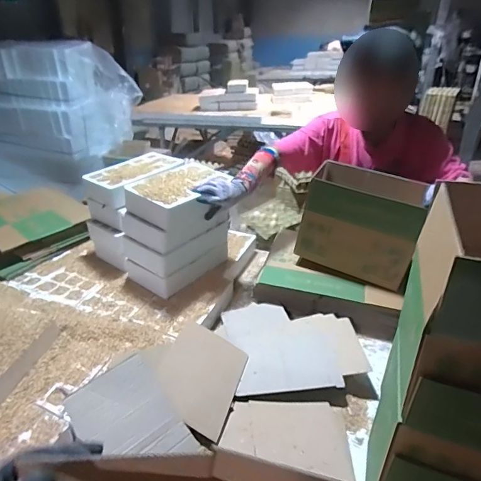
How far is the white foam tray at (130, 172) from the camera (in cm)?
128.2
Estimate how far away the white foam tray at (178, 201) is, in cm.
114.8
